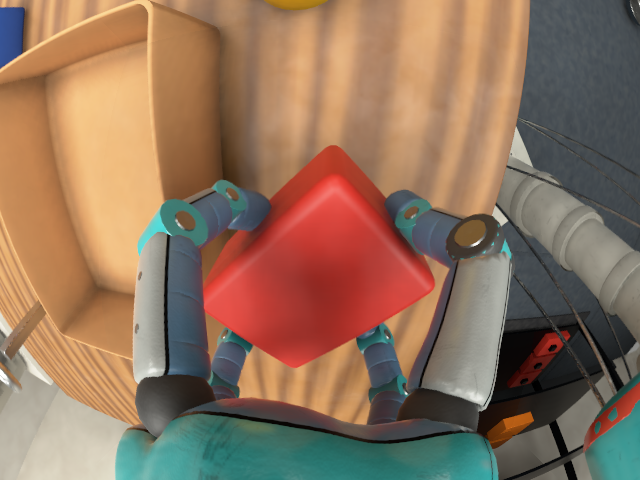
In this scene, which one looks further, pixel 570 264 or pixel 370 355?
pixel 570 264

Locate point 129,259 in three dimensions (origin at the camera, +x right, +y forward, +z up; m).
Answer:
(-0.203, 0.253, -0.021)

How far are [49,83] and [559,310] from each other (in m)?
2.48

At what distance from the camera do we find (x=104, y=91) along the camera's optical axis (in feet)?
0.54

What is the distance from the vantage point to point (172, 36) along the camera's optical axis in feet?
0.32

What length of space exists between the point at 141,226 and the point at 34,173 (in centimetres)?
13.2

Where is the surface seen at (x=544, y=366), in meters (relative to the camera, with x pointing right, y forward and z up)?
(1.856, 1.644, -1.046)

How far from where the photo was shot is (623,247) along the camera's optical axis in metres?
0.29

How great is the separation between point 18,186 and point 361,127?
306 millimetres

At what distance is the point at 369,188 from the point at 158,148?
9.6 centimetres

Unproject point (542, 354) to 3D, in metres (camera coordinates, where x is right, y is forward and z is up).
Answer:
(1.682, 1.541, -0.866)

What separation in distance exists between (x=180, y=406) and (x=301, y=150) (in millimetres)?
186

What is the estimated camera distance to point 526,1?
120mm

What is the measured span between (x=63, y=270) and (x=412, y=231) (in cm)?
33.5

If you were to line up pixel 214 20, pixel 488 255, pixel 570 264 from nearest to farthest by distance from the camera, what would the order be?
pixel 488 255, pixel 214 20, pixel 570 264

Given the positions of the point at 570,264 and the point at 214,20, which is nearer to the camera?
the point at 214,20

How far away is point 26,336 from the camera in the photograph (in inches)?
7.43

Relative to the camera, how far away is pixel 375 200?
96 mm

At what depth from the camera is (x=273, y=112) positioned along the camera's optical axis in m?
0.18

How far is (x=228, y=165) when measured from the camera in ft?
0.67

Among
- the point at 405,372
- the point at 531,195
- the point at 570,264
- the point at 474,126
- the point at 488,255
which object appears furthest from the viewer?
the point at 531,195

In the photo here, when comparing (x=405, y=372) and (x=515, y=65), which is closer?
(x=515, y=65)

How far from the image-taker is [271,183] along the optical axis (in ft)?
0.69
